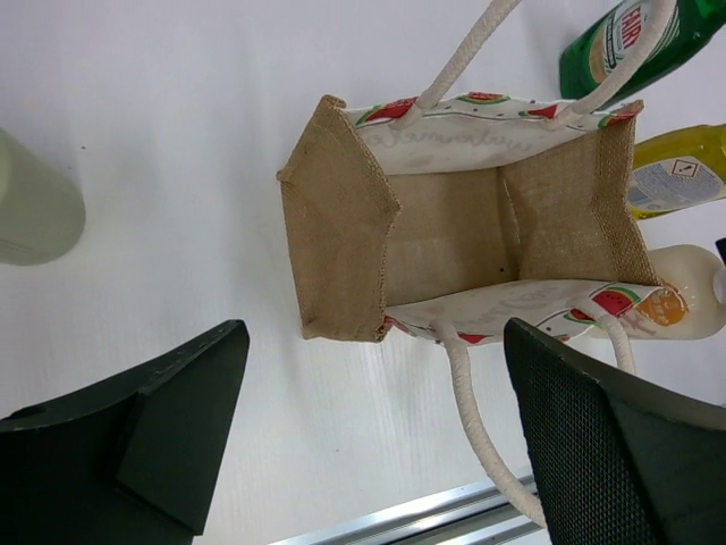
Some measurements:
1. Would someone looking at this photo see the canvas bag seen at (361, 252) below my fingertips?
No
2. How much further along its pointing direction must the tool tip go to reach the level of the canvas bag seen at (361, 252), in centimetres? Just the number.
9.7
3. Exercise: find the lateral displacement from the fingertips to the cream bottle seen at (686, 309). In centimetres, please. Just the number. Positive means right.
25.1
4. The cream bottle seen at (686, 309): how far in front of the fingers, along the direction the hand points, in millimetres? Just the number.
124
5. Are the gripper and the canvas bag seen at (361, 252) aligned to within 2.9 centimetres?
No
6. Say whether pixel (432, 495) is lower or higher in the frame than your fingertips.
Lower
